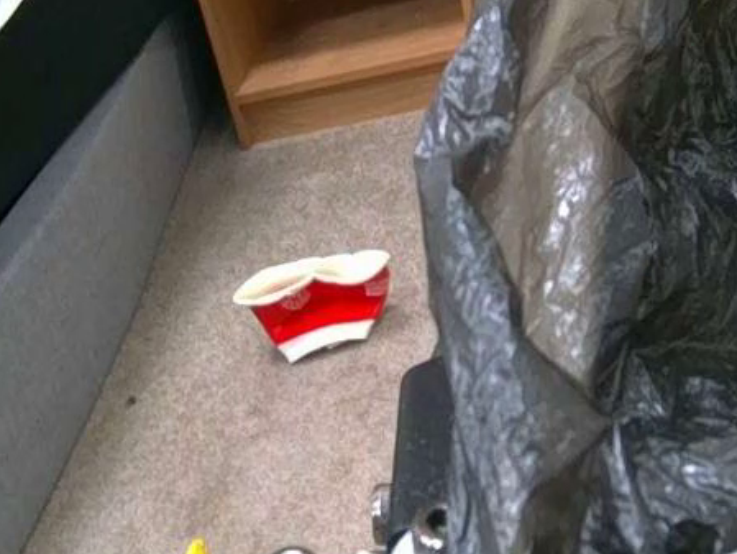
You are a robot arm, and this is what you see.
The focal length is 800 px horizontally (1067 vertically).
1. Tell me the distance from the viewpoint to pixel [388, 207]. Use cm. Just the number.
98.6
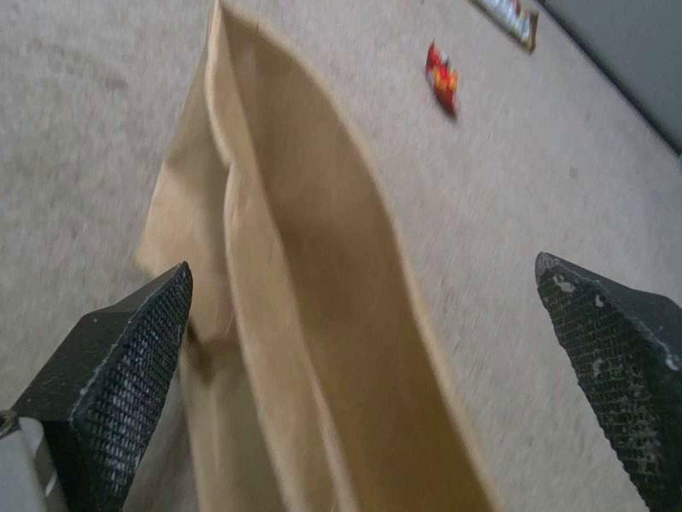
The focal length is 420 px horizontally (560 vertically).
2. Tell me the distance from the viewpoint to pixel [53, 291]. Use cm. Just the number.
14.3
